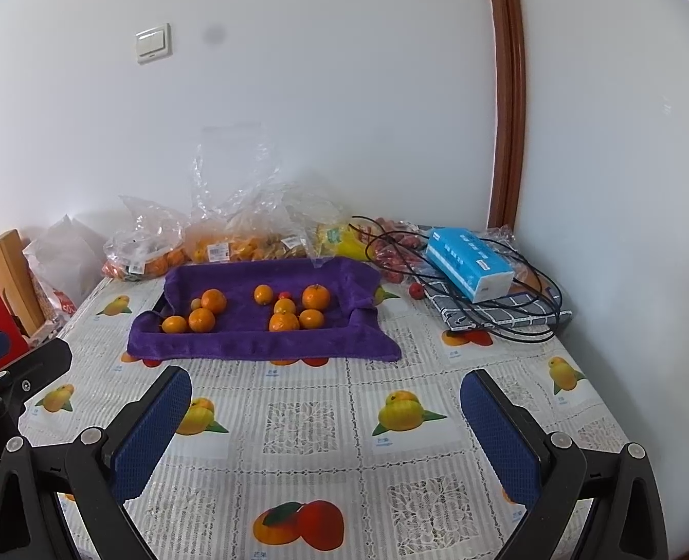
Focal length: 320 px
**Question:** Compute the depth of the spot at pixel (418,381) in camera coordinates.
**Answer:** 376 millimeters

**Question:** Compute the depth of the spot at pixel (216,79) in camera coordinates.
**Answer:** 540 millimeters

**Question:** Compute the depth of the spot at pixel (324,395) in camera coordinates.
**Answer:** 362 millimeters

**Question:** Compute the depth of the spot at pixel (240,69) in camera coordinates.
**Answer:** 536 millimeters

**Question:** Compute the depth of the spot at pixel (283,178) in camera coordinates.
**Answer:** 672 millimeters

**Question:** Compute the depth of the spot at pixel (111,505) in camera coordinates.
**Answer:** 39 millimeters

